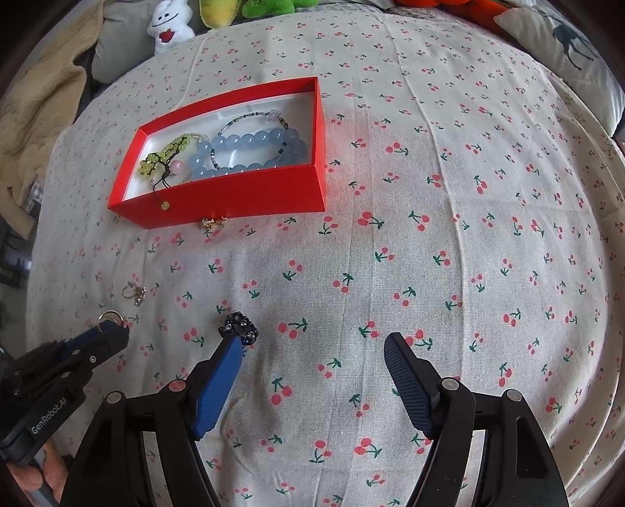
<question>Is point 214,383 less than 6 inches out from the lens? Write 1 for yes and 0 for no.</question>
<answer>1</answer>
<question>what is distance between point 308,235 and point 326,335</question>
<answer>As the crow flies, point 308,235 to point 326,335 is 2.6 inches.</answer>
<question>Compare point 291,436 with point 308,235: which one is closer to the camera?</question>
<answer>Of point 308,235 and point 291,436, the one nearer the lens is point 291,436.</answer>
